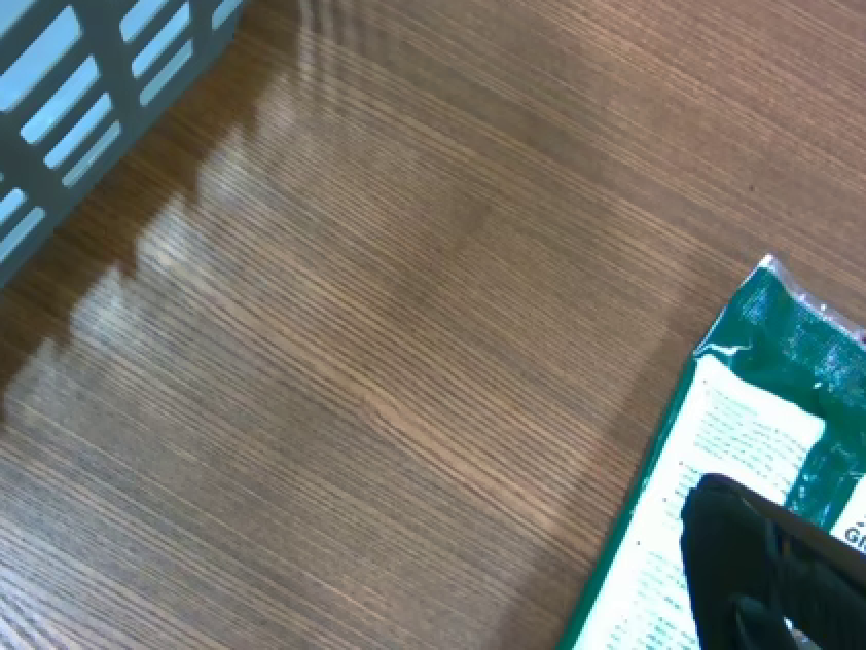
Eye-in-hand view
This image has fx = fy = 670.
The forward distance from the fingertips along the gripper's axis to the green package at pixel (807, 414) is 0.138 metres.
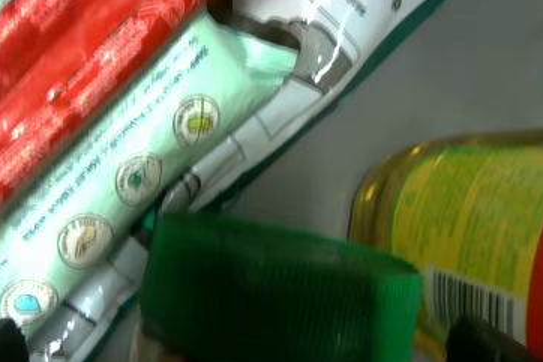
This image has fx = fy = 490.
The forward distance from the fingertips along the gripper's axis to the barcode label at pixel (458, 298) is 0.013 metres.
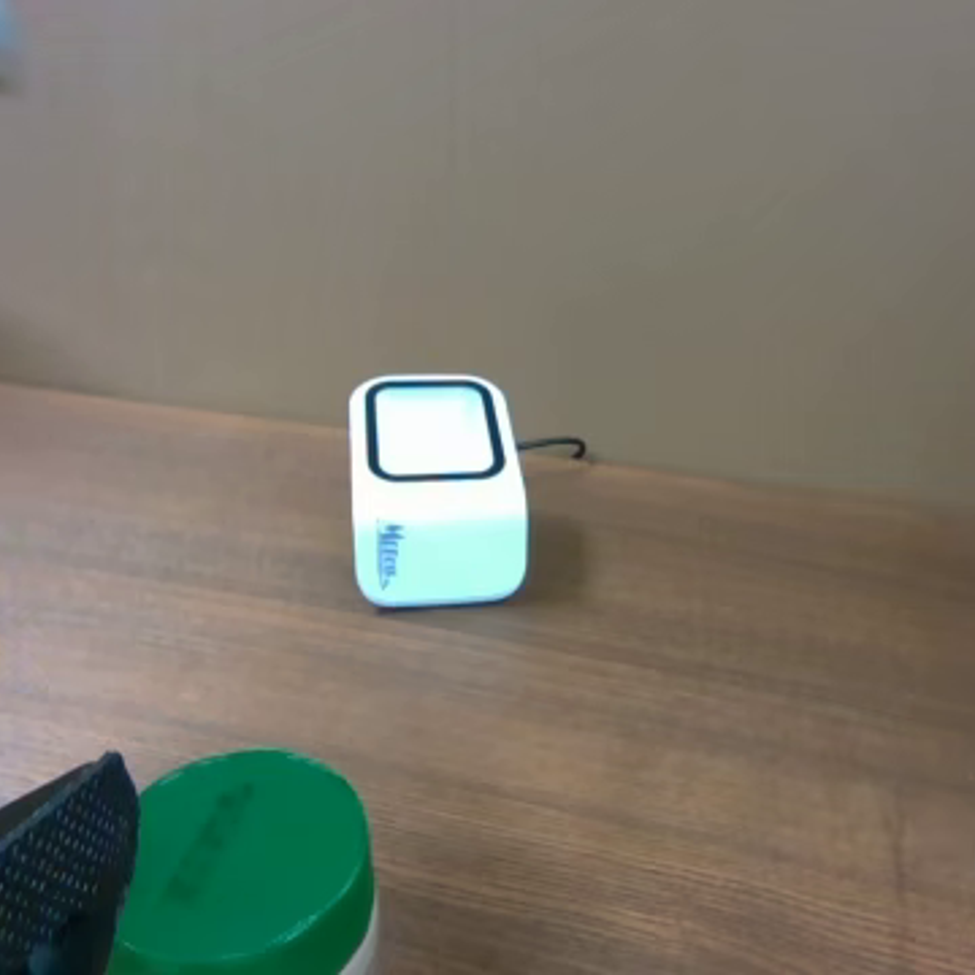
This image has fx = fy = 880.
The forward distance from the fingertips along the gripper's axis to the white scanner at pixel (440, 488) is 0.335 metres.
